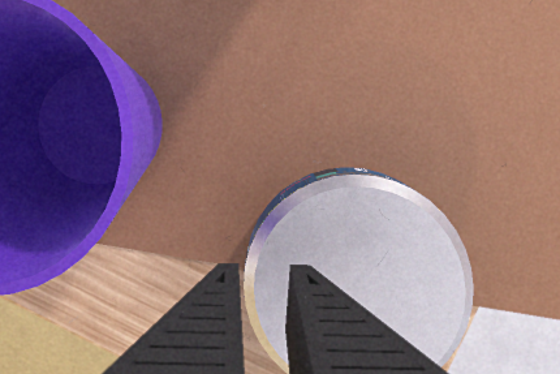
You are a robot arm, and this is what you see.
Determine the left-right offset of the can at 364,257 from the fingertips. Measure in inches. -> 1.7 inches to the right, more or less.
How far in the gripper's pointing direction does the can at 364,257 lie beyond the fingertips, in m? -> Estimated 0.086 metres.
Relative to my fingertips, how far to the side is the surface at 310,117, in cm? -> Roughly 2.9 centimetres to the right for the surface at 310,117.
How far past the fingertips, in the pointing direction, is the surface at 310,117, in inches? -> Close to 5.5 inches.
